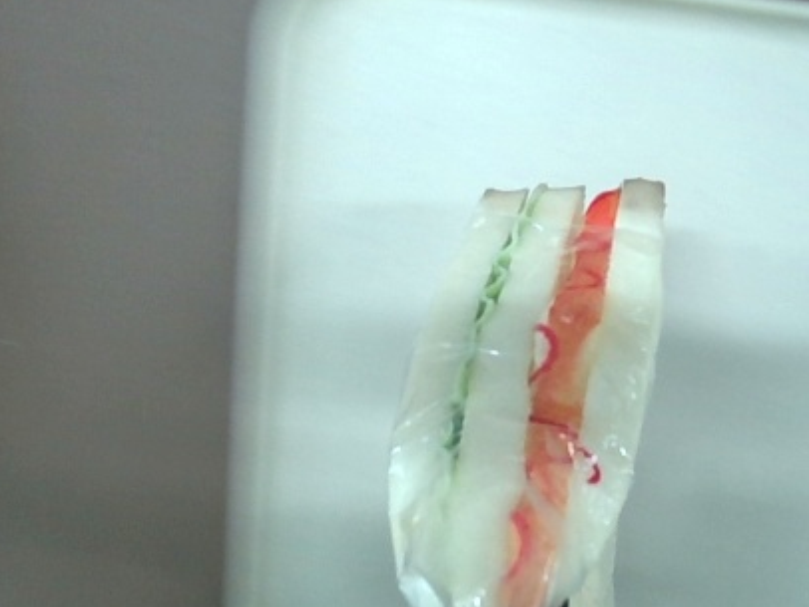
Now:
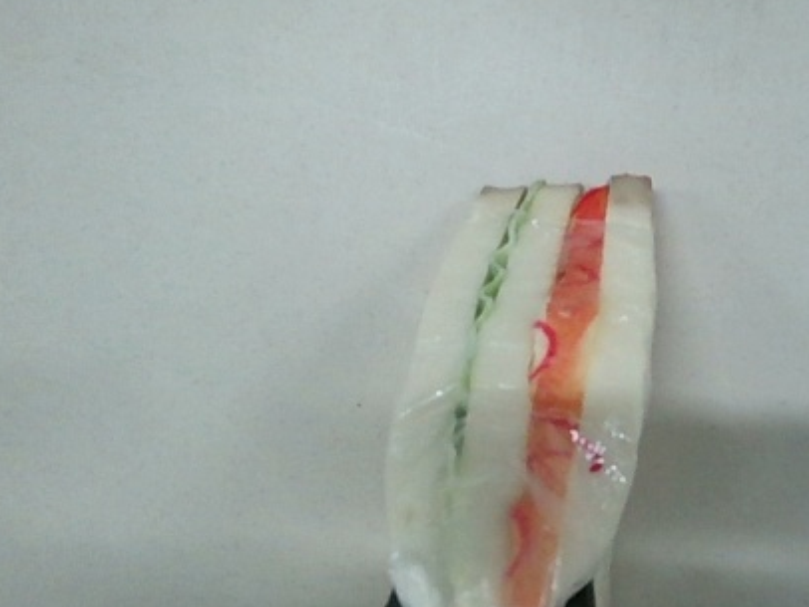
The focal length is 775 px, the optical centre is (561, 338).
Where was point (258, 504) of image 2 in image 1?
hidden
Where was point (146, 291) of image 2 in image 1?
hidden
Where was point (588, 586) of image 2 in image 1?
on the gripper
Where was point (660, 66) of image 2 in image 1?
out of view
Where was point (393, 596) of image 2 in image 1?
on the gripper
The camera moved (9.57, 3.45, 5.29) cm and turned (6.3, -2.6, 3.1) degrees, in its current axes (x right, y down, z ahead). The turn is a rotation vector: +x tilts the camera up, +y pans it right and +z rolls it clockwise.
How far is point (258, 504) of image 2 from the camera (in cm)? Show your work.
Same point in image 1: hidden, so can't triangulate
Depth ≈ 21.6 cm
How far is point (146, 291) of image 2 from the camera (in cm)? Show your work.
Same point in image 1: hidden, so can't triangulate
Depth ≈ 21.3 cm
